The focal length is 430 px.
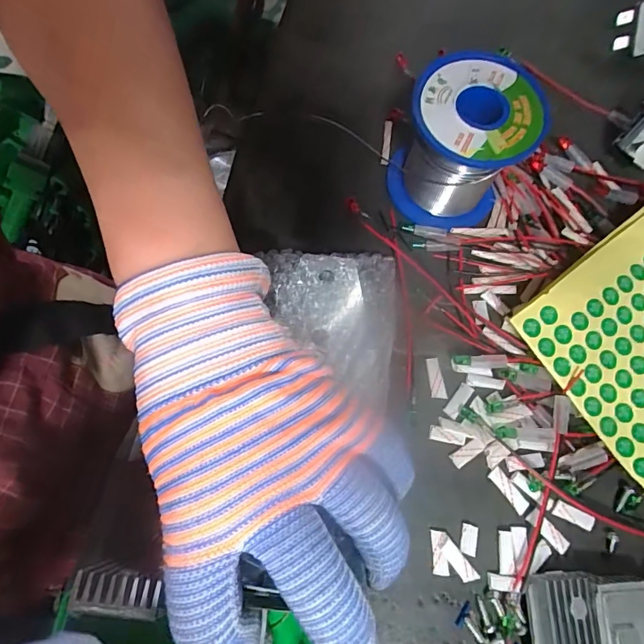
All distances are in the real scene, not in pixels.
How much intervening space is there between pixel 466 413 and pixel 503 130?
13.8cm

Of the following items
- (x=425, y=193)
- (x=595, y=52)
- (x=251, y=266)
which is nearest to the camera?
(x=251, y=266)

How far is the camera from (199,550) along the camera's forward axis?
0.458 ft

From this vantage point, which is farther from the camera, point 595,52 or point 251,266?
point 595,52

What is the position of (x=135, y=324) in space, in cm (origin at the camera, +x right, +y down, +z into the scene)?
(-7.2, 0.1, 16.8)

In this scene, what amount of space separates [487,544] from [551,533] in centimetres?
3.1

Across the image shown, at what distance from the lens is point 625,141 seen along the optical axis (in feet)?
0.851

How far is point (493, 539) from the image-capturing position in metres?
0.204

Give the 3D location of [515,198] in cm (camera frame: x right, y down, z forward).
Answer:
(11.6, -7.4, 26.0)

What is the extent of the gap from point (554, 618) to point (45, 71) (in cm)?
31.3

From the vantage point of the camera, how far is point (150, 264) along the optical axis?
0.170 metres

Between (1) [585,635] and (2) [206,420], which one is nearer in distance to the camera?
(2) [206,420]

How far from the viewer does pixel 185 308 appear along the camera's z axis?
0.167 meters

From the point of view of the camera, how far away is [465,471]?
213mm

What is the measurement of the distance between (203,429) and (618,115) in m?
0.323

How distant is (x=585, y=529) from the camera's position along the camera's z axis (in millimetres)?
209

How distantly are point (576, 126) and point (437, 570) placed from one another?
0.292 meters

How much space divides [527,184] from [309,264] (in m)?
0.143

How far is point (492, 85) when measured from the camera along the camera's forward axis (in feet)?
0.707

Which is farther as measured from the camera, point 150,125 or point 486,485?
point 486,485

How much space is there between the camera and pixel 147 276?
16.8 cm

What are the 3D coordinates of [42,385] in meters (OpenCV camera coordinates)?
(-0.181, 0.041, 0.281)

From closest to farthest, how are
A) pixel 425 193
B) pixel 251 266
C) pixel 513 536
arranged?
pixel 251 266
pixel 513 536
pixel 425 193
